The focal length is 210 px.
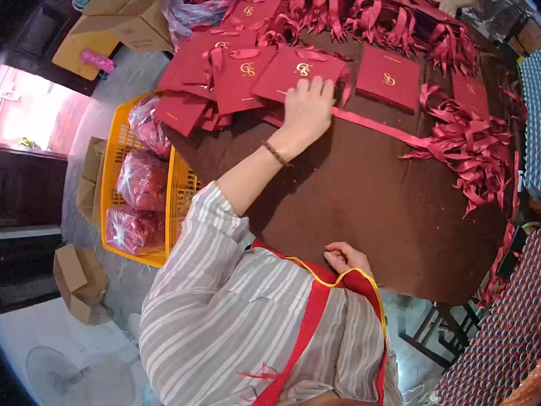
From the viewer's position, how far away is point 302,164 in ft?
1.348

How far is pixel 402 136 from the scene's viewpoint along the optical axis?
361mm

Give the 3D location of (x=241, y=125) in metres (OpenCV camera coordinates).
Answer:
(-0.066, -0.167, 0.429)

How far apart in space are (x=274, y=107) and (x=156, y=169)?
1.715 feet

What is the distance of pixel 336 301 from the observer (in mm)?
228

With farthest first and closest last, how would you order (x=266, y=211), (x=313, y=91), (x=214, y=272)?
(x=266, y=211) → (x=313, y=91) → (x=214, y=272)

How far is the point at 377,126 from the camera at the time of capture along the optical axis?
0.376 meters

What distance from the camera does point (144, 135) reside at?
1.975 feet

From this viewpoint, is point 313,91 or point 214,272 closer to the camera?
point 214,272

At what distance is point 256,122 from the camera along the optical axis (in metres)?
0.425

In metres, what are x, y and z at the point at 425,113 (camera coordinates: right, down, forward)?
(0.350, -0.209, 0.345)

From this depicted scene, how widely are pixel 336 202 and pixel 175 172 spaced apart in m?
0.532

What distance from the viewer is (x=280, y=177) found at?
422 millimetres

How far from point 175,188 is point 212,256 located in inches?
19.32

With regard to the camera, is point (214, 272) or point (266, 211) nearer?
point (214, 272)

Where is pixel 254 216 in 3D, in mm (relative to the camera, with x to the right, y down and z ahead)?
(-35, 29, 446)

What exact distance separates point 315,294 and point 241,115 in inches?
14.75

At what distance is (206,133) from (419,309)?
4.091ft

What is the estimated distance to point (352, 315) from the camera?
22.1 cm

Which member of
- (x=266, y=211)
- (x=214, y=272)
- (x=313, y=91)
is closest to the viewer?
(x=214, y=272)

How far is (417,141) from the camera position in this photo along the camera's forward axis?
35.0 centimetres

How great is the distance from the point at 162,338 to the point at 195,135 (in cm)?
42.6
